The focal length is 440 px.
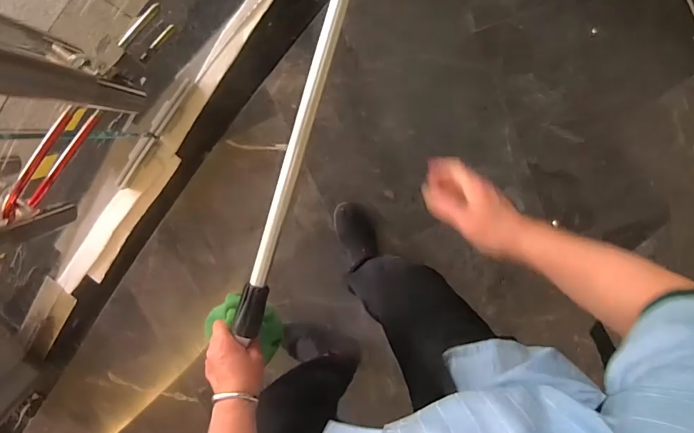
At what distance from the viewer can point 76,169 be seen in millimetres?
1002

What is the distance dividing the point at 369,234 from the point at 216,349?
672 millimetres

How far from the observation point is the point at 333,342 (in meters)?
1.23

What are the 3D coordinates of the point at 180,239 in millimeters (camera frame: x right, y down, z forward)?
(-448, 65, 1128)

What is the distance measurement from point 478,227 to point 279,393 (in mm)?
453

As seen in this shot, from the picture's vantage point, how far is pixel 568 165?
1.27m

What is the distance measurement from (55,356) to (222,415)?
3.336 ft

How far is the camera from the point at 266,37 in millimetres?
1063

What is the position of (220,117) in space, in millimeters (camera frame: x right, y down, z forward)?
(-325, -258, 1082)

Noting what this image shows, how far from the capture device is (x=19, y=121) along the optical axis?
3.244 feet

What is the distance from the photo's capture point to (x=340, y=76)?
1.09 metres

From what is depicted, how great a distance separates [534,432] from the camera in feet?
0.81

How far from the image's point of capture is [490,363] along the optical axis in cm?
50.7

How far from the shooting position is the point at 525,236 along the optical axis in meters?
0.46

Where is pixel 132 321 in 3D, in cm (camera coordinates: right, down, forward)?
(-61.9, 31.6, 114.9)
